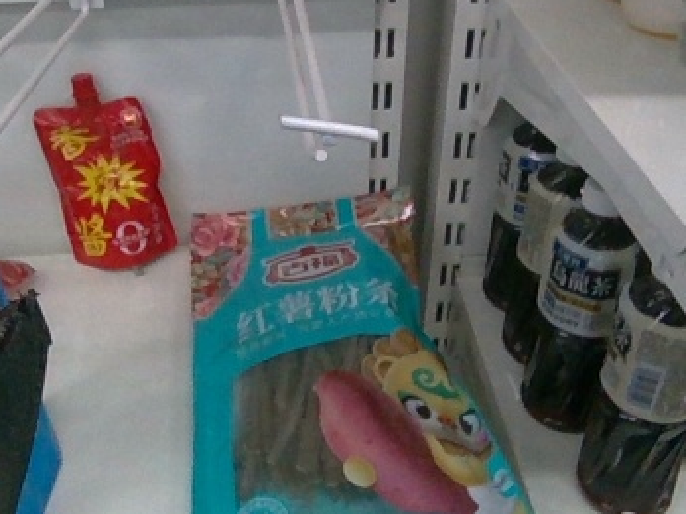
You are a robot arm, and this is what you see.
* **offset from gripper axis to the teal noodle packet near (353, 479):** right 3 centimeters; down 33 centimeters
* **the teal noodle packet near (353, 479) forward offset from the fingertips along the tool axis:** 23 centimeters
